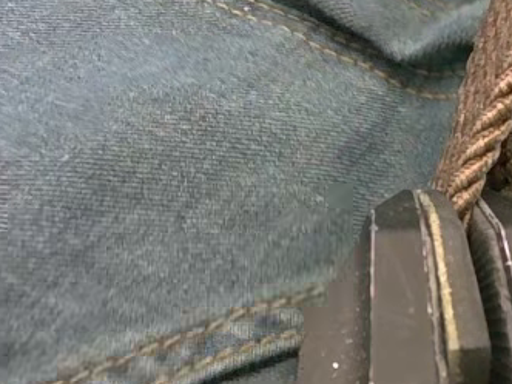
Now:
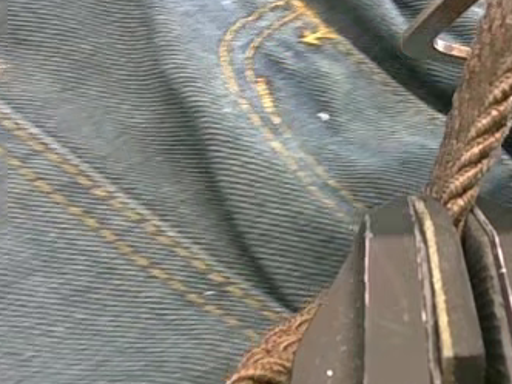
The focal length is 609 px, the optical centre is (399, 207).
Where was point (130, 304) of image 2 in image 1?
[192, 20]
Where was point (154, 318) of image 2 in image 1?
[214, 26]
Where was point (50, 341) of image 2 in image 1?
[142, 46]
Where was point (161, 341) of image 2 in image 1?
[220, 39]
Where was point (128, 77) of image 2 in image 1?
out of view
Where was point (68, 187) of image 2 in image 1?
out of view
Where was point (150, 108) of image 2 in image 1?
out of view
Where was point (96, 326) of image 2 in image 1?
[171, 34]
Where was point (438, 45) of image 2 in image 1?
out of view
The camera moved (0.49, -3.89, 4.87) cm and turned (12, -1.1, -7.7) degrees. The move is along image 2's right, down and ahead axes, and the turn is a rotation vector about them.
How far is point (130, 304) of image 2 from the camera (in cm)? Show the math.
In image 1: (192, 20)
Lens distortion: small
Without the rotation = (192, 20) rotated by (-12, 1.1, 7.7) degrees = (231, 130)
Shift in y = 130 - 304 = -174 px
Pixels from centre = 130 - 207 = -77 px
Depth = (focal length · move down - pixels from centre · move ahead) / shift = (609 · (-3.89) - (-77) · 4.87) / (-174) = (-2369.01 - (-374.99)) / (-174) = -1994.02 / (-174) = 11.5 cm
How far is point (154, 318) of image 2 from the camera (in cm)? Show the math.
In image 1: (214, 26)
Lens distortion: small
Without the rotation = (214, 26) rotated by (-12, 1.1, 7.7) degrees = (250, 138)
Shift in y = 138 - 318 = -180 px
Pixels from centre = 138 - 207 = -69 px
Depth = (focal length · move down - pixels from centre · move ahead) / shift = (609 · (-3.89) - (-69) · 4.87) / (-180) = (-2369.01 - (-336.03)) / (-180) = -2032.98 / (-180) = 11.3 cm
